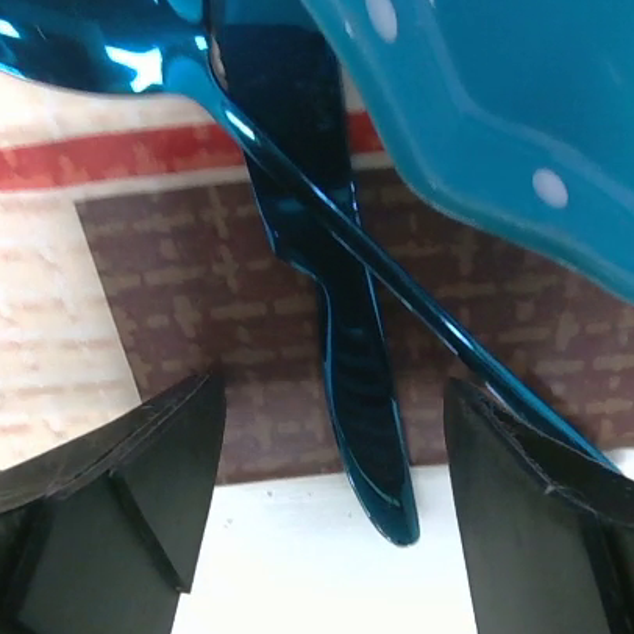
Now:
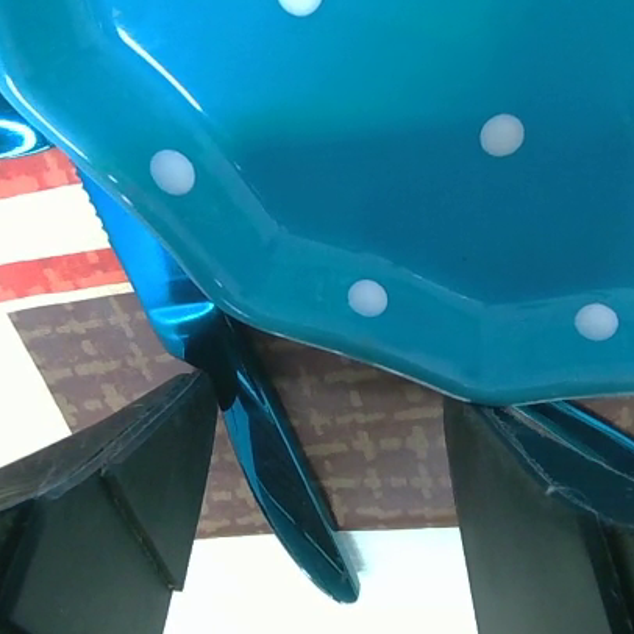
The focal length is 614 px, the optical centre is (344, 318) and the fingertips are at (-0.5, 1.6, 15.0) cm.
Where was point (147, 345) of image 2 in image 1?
[242, 249]
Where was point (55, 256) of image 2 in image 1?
[150, 128]
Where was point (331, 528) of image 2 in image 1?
[407, 462]
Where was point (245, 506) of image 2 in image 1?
[313, 440]
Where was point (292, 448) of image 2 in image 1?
[382, 375]
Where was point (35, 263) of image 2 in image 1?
[122, 135]
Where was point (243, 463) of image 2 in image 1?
[328, 389]
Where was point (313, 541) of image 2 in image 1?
[372, 484]
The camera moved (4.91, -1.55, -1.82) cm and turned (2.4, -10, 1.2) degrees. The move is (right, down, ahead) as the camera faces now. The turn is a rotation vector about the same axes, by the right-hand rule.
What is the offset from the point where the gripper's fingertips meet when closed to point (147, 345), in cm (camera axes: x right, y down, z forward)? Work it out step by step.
Same point in image 1: (242, 249)
Lens distortion: small
With the camera's turn undone = (242, 249) rotated by (-2.4, 10, -1.2) degrees = (349, 277)
Shift in x = 349 - 147 = 202 px
Pixels from centre = 349 - 344 = 5 px
Depth = (focal length · move right - pixels from centre · move ahead) / shift = (614 · 4.91 - 5 · (-1.82)) / 202 = (3014.74 - (-9.1)) / 202 = 3023.84 / 202 = 15.0 cm
Right of the camera = (x - centre x) · depth / focal length = (147 - 344) · 15.0 / 614 = -4.8 cm
Down from the camera = (y - centre y) · depth / focal length = (345 - 318) · 15.0 / 614 = 0.7 cm
From the fingertips = (right, down, depth) - fingertips = (-4.8, 0.7, 15.0) - (-0.5, 1.6, 15.0) = (-4.3, -0.9, 0.0) cm
Between the fingers? maybe
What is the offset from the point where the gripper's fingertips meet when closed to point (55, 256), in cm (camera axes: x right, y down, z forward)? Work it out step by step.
Same point in image 1: (150, 128)
Lens distortion: small
With the camera's turn undone = (150, 128) rotated by (-2.4, 10, -1.2) degrees = (261, 165)
Shift in x = 261 - 55 = 206 px
Pixels from centre = 261 - 344 = -83 px
Depth = (focal length · move right - pixels from centre · move ahead) / shift = (614 · 4.91 - (-83) · (-1.82)) / 206 = (3014.74 - 151.06) / 206 = 2863.68 / 206 = 13.9 cm
Right of the camera = (x - centre x) · depth / focal length = (55 - 344) · 13.9 / 614 = -6.5 cm
Down from the camera = (y - centre y) · depth / focal length = (256 - 318) · 13.9 / 614 = -1.4 cm
From the fingertips = (right, down, depth) - fingertips = (-6.5, -1.4, 13.9) - (-0.5, 1.6, 15.0) = (-6.0, -3.0, -1.1) cm
Between the fingers? no
